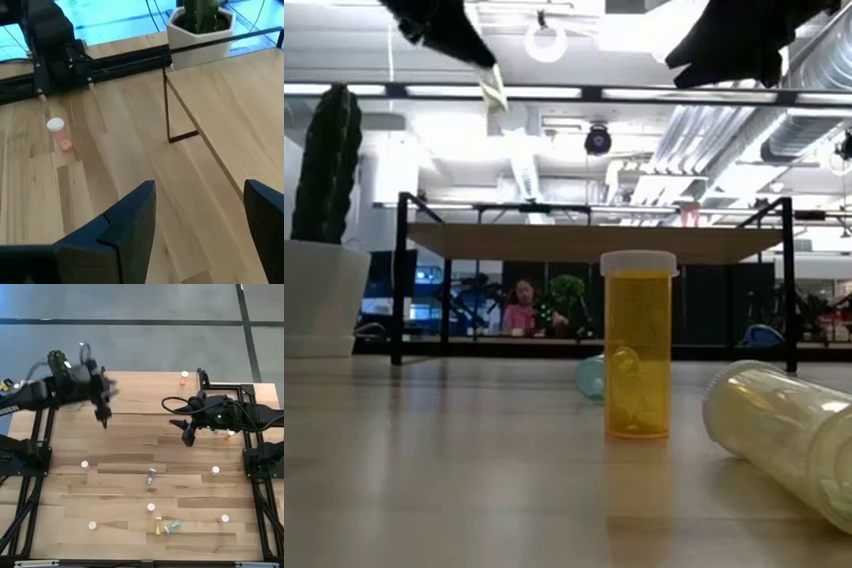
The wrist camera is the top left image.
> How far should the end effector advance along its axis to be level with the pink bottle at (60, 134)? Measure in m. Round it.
Around 0.34 m to go.
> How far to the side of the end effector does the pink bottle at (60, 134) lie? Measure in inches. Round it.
9 in left to line up with the pink bottle at (60, 134).
